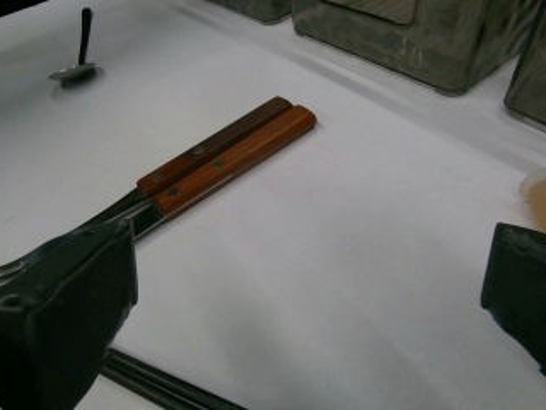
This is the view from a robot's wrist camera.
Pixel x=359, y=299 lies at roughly 14.1 cm from the camera.
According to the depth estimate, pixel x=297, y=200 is 17.9 cm from the camera.
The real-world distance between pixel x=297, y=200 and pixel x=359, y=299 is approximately 5.8 cm.
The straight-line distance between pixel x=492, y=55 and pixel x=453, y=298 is 14.6 cm.
